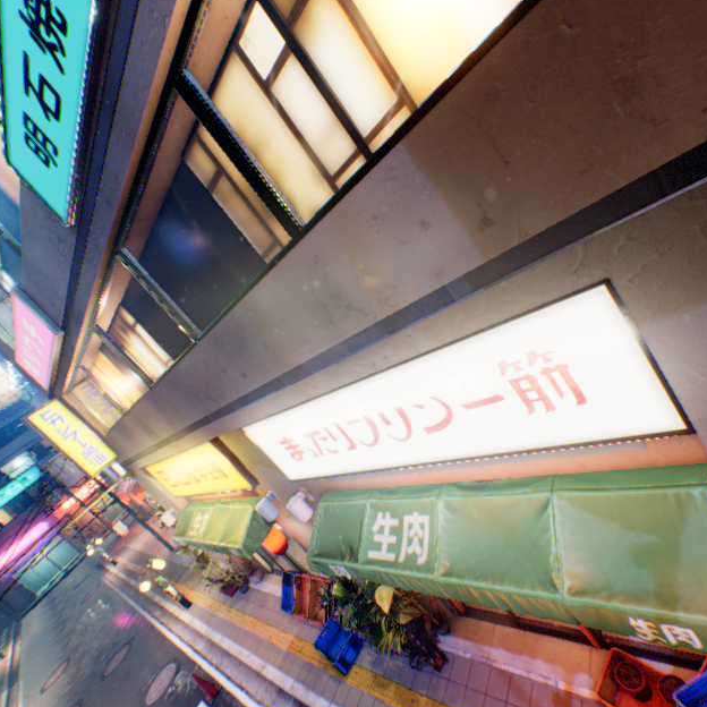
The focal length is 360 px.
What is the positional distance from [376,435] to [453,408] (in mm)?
1198

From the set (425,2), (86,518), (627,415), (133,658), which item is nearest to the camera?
(425,2)

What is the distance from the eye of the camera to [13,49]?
3326mm

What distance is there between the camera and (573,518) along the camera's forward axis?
3.17 m

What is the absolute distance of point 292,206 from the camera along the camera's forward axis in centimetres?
367

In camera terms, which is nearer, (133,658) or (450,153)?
(450,153)

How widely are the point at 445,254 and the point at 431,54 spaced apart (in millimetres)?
1318

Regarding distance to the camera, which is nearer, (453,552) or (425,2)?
(425,2)

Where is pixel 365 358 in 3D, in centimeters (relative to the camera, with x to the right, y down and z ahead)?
(12, 5, 350)

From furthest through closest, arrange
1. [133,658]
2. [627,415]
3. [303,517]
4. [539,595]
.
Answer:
[133,658] > [303,517] > [539,595] > [627,415]

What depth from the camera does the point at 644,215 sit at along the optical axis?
1869 mm

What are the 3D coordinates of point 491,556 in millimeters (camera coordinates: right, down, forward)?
(1391, 2052, 3638)

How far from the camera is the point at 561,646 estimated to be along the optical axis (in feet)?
17.7

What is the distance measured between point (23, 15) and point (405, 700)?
10.00 metres

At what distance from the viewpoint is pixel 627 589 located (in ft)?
8.90

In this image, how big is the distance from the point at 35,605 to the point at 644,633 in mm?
46823

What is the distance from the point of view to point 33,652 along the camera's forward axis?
22167 millimetres

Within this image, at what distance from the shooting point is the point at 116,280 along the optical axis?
5819mm

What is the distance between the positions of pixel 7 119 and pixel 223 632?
13.1 meters

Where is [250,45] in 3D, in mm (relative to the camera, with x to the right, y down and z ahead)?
(-834, -2505, 2969)

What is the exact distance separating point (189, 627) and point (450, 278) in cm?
1599

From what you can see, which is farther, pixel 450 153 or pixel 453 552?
pixel 453 552

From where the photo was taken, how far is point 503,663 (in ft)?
18.7
